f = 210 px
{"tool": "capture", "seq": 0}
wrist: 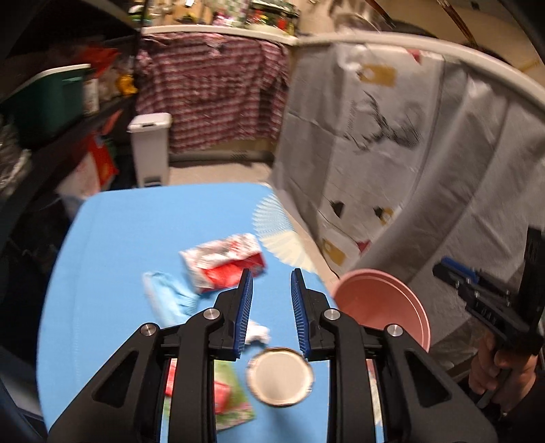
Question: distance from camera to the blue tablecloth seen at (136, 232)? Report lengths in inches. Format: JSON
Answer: {"estimate_in": 12.7}

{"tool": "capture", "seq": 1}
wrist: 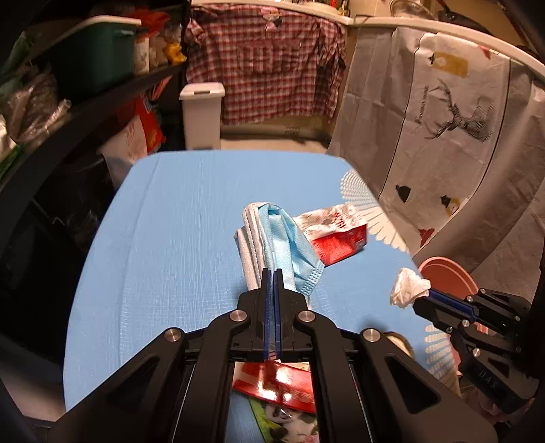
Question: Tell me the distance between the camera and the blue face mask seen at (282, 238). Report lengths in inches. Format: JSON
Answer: {"estimate_in": 6.1}

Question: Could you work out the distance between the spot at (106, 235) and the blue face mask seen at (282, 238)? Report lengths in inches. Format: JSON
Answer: {"estimate_in": 9.8}

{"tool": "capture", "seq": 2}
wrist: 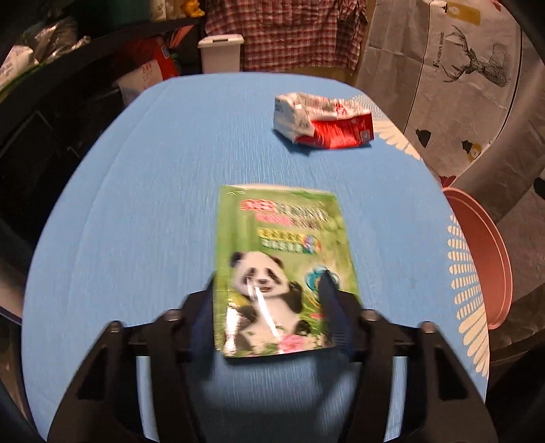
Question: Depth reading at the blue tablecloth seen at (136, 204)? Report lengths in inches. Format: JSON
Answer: {"estimate_in": 6.1}

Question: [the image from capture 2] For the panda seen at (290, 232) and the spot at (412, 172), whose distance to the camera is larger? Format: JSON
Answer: {"estimate": "spot at (412, 172)"}

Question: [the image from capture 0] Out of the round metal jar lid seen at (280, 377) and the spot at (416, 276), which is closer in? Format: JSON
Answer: {"estimate": "round metal jar lid seen at (280, 377)"}

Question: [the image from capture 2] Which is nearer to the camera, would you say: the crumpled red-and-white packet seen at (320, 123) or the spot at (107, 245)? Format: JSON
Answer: {"estimate": "spot at (107, 245)"}

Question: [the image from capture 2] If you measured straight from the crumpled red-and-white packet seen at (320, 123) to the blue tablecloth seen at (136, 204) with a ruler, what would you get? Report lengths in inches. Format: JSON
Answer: {"estimate_in": 8.2}

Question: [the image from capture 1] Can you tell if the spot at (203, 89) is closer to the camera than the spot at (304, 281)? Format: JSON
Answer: {"estimate": false}

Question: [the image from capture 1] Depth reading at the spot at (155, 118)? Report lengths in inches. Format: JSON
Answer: {"estimate_in": 26.4}

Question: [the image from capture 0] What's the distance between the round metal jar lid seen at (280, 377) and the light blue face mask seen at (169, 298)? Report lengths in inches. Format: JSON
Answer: {"estimate_in": 6.6}

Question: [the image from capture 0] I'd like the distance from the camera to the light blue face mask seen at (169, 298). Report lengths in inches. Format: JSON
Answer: {"estimate_in": 8.9}

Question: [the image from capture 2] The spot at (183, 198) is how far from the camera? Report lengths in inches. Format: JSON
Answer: {"estimate_in": 6.4}

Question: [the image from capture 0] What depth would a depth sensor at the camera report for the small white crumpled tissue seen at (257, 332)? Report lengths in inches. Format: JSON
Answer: {"estimate_in": 8.5}

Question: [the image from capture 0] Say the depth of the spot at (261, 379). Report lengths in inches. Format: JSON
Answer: {"estimate_in": 7.7}

